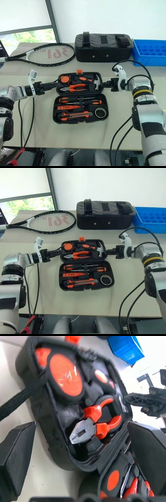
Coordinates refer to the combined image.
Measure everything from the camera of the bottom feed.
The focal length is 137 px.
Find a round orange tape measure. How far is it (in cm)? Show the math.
Position in the image: (65, 372)
Edge pixels: (53, 355), (78, 394)
Size in pixels = √((78 - 53)² + (394 - 355)²) = 46 px
True size ≈ 4.8 cm
Depth = focal length · true size / size in pixels = 137 · 4.8 / 46 = 14.3 cm
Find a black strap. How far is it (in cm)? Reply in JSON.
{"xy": [1, 415], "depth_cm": 9.5}
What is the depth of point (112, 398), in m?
0.232
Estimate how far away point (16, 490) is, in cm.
6.8
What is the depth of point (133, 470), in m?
0.208
